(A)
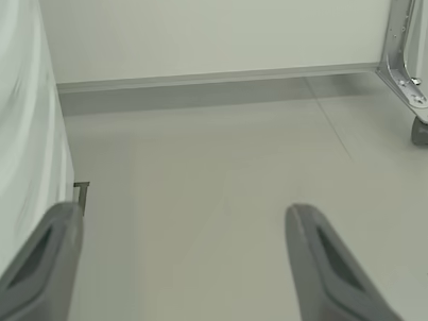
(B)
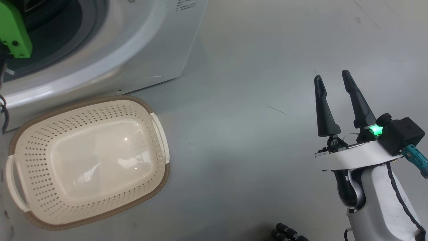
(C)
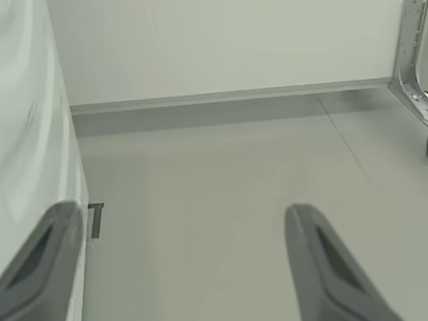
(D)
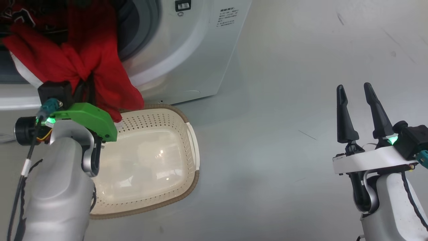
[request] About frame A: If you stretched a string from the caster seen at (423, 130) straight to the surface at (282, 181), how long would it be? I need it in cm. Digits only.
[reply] 27.6
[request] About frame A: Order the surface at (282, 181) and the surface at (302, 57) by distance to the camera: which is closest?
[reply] surface at (282, 181)
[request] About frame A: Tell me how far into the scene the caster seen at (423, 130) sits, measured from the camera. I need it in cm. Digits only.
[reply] 94.0
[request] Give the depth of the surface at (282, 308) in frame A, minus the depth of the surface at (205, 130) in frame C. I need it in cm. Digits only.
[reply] -42.6
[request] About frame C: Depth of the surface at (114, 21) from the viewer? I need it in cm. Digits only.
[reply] 90.5
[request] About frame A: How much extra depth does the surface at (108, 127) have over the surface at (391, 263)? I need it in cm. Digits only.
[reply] 30.6
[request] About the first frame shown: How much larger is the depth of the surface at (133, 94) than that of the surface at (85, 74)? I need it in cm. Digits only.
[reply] 15.6
